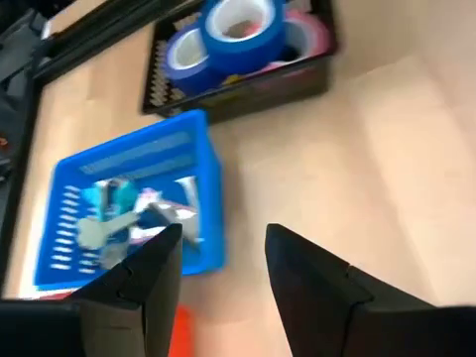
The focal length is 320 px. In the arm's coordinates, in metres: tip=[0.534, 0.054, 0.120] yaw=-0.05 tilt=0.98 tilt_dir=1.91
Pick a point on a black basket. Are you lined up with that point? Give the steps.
Black basket: at (280, 85)
Where the gripper would land if it went straight down: (305, 295)
Offset right in the image ≈ 0.015 m, after correcting for the viewing angle (in raw pixels, the point is left of the landing spot)
Offset up in the image ≈ 0.141 m
Image right, in the arm's axes = (cos(yaw), sin(yaw)) = (cos(-0.05), sin(-0.05)) = (0.999, -0.050)
Image up, in the arm's axes = (-sin(yaw), cos(yaw)) = (0.050, 0.999)
Move = offset right × image right + offset up × image up = 0.015 × (0.999, -0.050) + 0.141 × (0.050, 0.999) = (0.022, 0.140) m
Target = tip + move = (0.534, 0.054) + (0.022, 0.140) = (0.556, 0.194) m
Length of the move = √(0.022² + 0.140²) = 0.142 m
Lined up (within 0.02 m)? 0.142 ≥ 0.02, so no
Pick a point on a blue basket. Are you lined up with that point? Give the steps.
Blue basket: at (165, 153)
Where the gripper would land if it went straight down: (305, 295)
Offset right in the image ≈ -0.085 m
Offset up in the image ≈ 0.115 m
Image right, in the arm's axes = (cos(yaw), sin(yaw)) = (cos(-0.05), sin(-0.05)) = (0.999, -0.050)
Image up, in the arm's axes = (-sin(yaw), cos(yaw)) = (0.050, 0.999)
Move = offset right × image right + offset up × image up = -0.085 × (0.999, -0.050) + 0.115 × (0.050, 0.999) = (-0.079, 0.119) m
Target = tip + move = (0.534, 0.054) + (-0.079, 0.119) = (0.455, 0.173) m
Length of the move = √((-0.079)² + 0.119²) = 0.143 m
Lined up (within 0.02 m)? 0.143 ≥ 0.02, so no
